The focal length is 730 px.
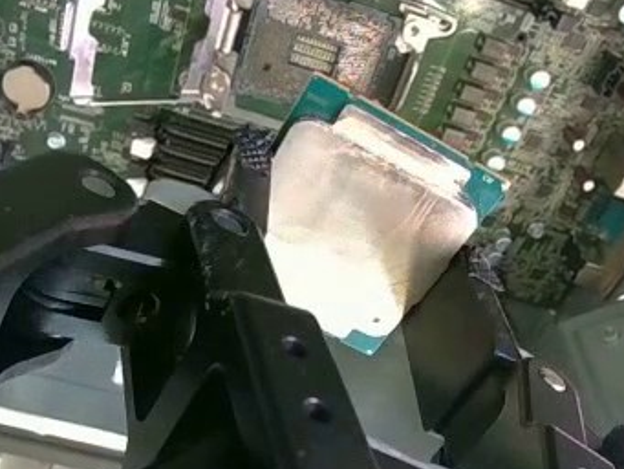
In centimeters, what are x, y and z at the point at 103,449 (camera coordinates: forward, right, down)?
(22.2, -6.5, 6.7)

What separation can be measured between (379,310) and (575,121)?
0.206 metres

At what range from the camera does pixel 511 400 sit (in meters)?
0.112

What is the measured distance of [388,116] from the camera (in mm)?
147

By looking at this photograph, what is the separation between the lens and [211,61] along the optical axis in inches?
11.94

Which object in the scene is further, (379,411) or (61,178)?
(379,411)

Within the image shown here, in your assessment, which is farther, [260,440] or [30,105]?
[30,105]

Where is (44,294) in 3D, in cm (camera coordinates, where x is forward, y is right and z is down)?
(10.0, -3.7, 0.8)

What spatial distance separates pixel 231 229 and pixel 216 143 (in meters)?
0.219

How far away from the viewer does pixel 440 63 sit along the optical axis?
0.308 m

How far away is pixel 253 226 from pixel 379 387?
0.631 feet

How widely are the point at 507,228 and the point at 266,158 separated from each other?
0.236 metres

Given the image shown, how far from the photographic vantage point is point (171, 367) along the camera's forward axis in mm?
102

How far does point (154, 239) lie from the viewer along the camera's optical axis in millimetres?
109

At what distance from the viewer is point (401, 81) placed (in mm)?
310

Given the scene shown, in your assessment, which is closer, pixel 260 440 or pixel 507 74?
pixel 260 440

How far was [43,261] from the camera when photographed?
89 mm

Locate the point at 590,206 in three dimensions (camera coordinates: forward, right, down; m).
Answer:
(0.344, 0.131, -0.013)

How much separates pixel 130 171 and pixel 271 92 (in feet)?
0.231

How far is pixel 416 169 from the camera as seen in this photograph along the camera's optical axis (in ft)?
0.470

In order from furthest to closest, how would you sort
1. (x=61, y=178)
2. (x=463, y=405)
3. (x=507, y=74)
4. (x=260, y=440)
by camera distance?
(x=507, y=74), (x=463, y=405), (x=61, y=178), (x=260, y=440)

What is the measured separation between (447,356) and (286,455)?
7.2cm

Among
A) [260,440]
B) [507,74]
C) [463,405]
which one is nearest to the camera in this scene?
[260,440]
